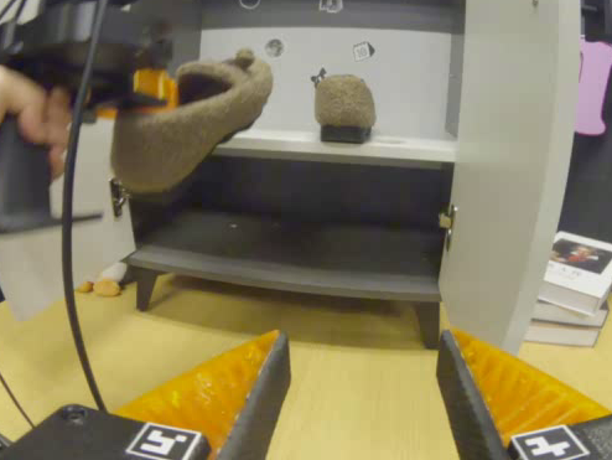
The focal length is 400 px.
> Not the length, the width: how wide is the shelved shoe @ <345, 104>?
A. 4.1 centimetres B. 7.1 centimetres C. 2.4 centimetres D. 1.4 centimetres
B. 7.1 centimetres
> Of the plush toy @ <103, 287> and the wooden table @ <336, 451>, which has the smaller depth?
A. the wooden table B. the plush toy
A. the wooden table
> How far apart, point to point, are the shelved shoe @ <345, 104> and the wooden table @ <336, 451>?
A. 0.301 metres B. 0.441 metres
B. 0.441 metres
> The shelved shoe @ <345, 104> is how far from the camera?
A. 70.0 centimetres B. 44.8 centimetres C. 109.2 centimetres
B. 44.8 centimetres
